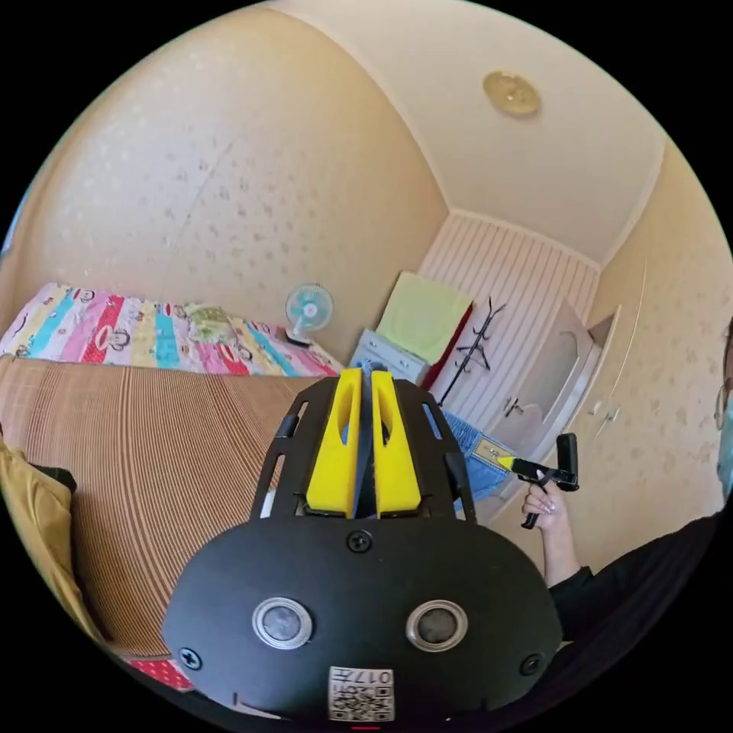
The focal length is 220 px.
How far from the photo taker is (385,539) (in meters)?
0.046

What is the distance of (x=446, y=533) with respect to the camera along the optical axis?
4.7cm

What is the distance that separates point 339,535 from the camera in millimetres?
47

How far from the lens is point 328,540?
4.5 cm

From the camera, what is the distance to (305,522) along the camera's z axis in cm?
5.0

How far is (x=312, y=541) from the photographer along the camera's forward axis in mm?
45

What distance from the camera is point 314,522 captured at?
50 millimetres

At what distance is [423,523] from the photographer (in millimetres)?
50
